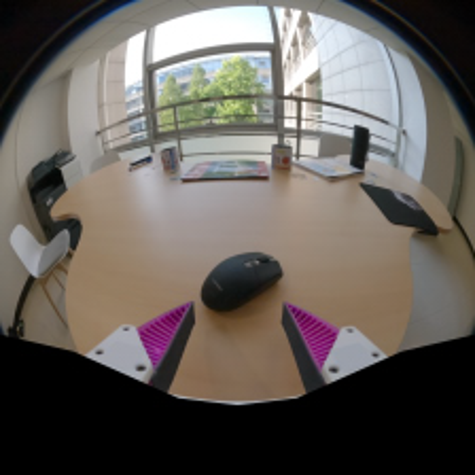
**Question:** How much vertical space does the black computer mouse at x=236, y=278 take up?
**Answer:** approximately 3.7 centimeters

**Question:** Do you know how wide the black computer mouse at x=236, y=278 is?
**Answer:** approximately 5.7 centimeters

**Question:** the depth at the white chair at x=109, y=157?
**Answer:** approximately 132.9 centimeters

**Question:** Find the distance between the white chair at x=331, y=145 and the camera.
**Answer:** approximately 128.1 centimeters

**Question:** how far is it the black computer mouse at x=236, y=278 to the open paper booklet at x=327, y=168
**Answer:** approximately 59.8 centimeters

